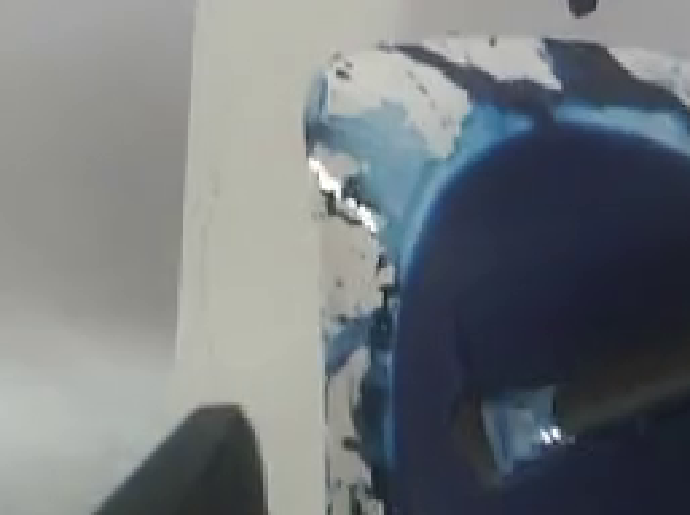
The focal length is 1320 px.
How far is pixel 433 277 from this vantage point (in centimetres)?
33.6

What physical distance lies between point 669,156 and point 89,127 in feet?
1.36

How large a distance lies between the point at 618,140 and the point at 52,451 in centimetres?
50.1

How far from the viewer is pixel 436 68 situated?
0.31m

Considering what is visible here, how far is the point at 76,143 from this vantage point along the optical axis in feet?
2.03

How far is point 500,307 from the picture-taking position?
309 mm

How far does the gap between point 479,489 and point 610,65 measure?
0.406 feet

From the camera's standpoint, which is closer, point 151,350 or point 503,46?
point 503,46

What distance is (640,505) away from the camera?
27.6 centimetres

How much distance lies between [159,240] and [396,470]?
1.013ft

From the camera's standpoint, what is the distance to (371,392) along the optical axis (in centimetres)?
37.5

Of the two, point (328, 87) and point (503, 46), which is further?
point (328, 87)

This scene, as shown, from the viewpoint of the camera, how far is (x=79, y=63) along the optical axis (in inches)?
23.61

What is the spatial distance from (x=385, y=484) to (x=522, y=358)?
93 millimetres

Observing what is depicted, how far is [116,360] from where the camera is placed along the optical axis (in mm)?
686

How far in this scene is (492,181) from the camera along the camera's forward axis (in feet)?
0.99

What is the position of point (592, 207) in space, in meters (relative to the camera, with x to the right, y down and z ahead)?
(0.051, -0.010, 0.269)

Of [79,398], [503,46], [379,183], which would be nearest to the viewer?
[503,46]

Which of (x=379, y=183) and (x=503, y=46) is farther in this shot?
(x=379, y=183)

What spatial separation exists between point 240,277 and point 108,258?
164 mm

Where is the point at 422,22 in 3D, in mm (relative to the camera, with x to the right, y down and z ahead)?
(21, -63, 350)

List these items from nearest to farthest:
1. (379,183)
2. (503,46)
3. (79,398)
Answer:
(503,46) → (379,183) → (79,398)

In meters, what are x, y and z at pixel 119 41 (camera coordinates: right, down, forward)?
(-0.101, -0.097, 0.602)
